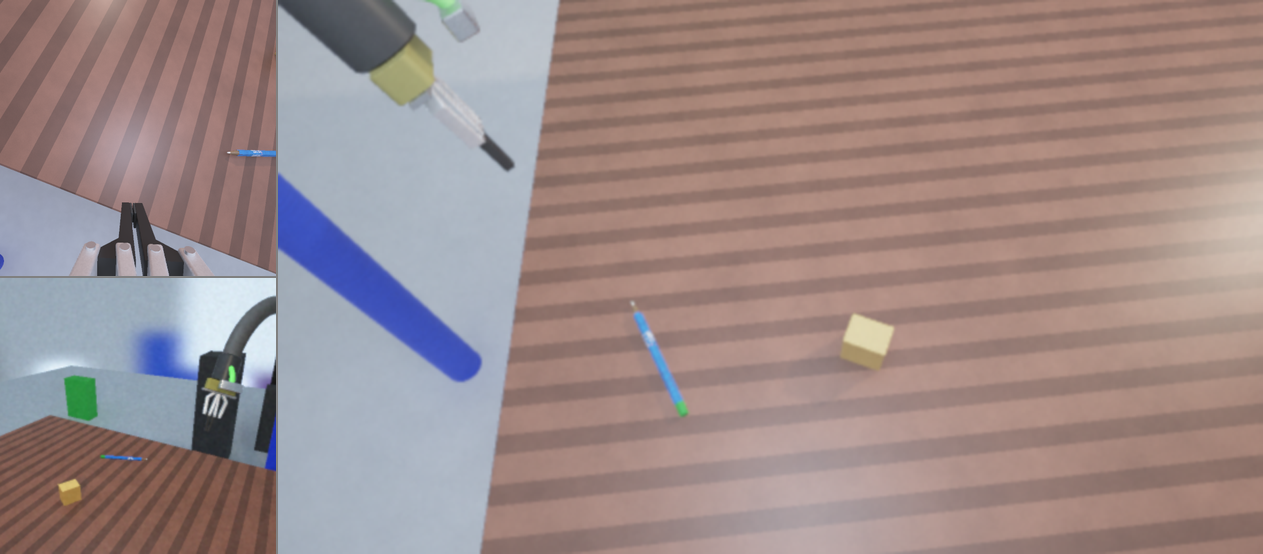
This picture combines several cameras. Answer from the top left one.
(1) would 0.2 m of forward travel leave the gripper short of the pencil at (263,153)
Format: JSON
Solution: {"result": false}
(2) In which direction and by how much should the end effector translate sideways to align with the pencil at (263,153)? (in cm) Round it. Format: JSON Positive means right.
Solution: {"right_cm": 20}
